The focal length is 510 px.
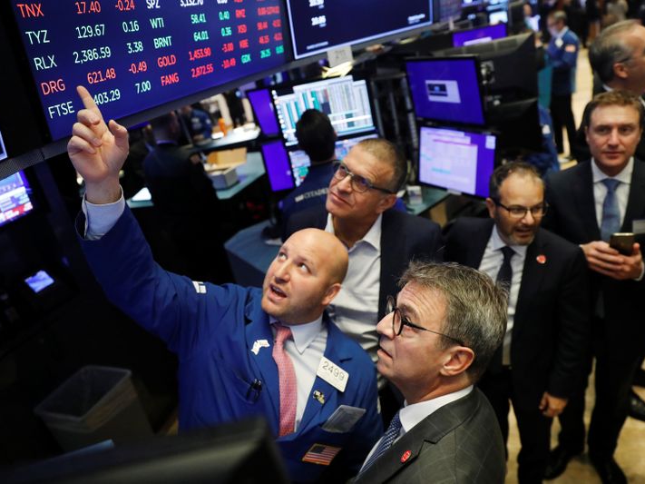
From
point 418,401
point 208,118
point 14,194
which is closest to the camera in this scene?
point 418,401

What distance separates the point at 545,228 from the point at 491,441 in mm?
1427

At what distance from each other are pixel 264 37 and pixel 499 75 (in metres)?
1.96

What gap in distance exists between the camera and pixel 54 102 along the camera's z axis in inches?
57.1

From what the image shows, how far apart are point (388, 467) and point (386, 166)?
1.33 m

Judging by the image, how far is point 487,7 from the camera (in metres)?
8.12

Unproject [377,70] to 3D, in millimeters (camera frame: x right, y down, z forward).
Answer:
(400, -1239, 3659)

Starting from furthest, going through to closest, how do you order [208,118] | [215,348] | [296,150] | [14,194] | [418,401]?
1. [208,118]
2. [296,150]
3. [14,194]
4. [215,348]
5. [418,401]

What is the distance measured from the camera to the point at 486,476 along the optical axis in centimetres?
124

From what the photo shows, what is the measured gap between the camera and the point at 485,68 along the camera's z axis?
11.2 feet

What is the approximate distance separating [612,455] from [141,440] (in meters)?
3.01

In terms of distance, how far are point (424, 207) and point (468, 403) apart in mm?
2188

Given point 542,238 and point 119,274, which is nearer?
point 119,274

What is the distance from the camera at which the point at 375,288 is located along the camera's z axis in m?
2.23

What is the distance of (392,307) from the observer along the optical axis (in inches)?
64.5

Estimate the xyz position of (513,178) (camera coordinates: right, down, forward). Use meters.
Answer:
(0.77, -0.26, 2.05)

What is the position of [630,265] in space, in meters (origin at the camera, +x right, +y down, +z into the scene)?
(1.27, 0.10, 2.09)

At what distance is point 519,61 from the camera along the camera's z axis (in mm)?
3489

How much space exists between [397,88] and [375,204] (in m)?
1.54

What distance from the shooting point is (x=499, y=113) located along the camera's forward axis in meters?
3.32

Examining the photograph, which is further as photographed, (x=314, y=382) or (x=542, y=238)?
(x=542, y=238)

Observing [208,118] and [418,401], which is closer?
[418,401]

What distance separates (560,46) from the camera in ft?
20.7
